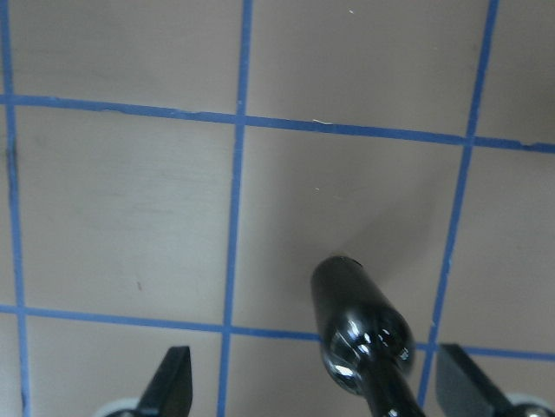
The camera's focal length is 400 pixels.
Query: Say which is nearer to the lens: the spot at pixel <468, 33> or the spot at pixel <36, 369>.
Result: the spot at pixel <468, 33>
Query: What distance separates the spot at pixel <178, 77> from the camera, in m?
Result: 0.411 meters
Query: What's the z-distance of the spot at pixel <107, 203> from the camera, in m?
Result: 0.439 meters
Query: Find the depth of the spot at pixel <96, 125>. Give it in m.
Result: 0.422 meters
